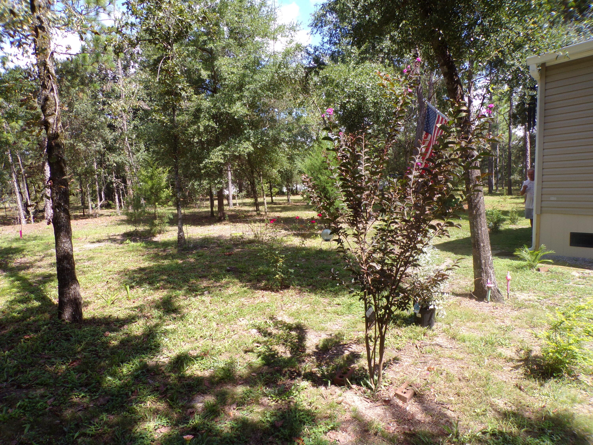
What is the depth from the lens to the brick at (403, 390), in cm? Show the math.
Opposite edges: (410, 383), (396, 396)
Physical span across the view: about 12.6 cm
Apparent span = sqrt((410 - 396)^2 + (396 - 383)^2) = 19 px
Focal length: about 410 px
Depth = focal length * physical span / apparent span = 410 * 12.6 / 19 = 271.9 cm
